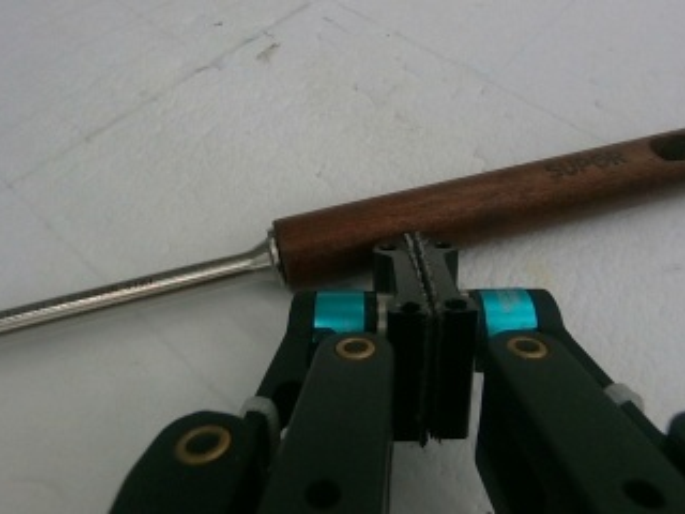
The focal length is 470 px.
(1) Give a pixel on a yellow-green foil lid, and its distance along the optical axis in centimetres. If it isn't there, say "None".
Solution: None
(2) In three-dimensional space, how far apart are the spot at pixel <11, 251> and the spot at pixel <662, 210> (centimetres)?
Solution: 17.3 cm
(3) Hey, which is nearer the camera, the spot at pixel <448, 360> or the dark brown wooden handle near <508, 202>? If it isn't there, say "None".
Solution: the spot at pixel <448, 360>
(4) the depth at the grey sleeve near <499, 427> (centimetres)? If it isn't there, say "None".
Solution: None
